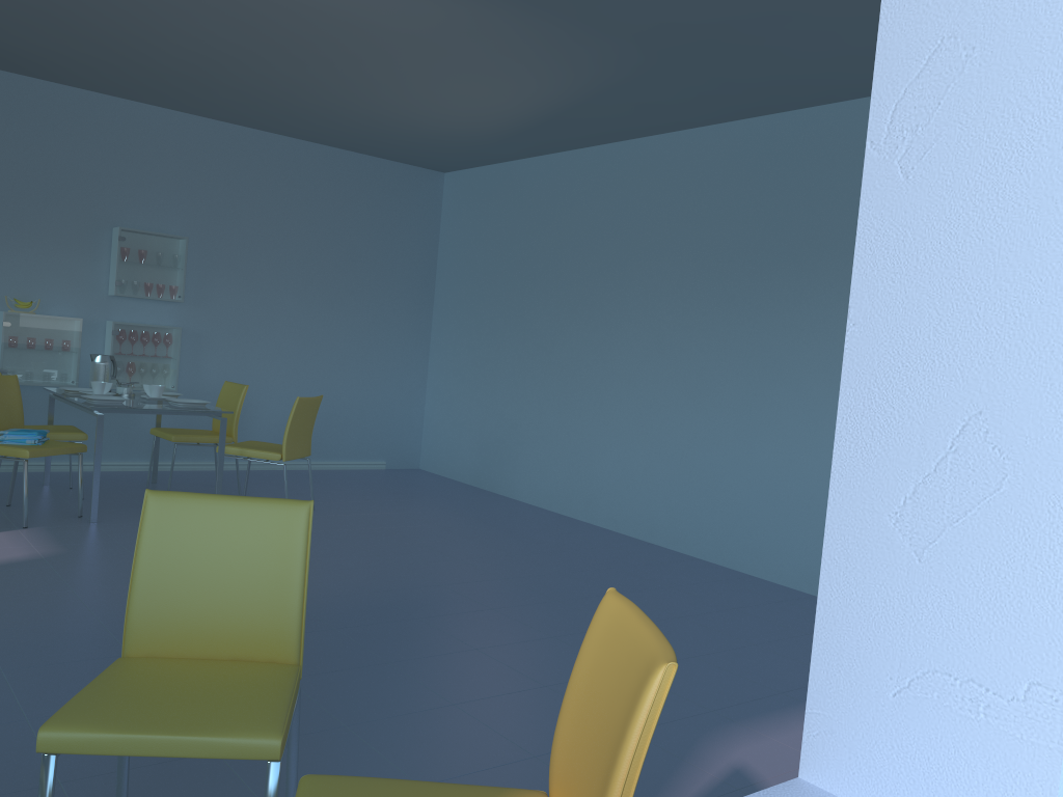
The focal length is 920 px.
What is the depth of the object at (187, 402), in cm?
526.9
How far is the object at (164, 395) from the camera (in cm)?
565.8
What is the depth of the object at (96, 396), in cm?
524.4
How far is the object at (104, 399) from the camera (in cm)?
498.3
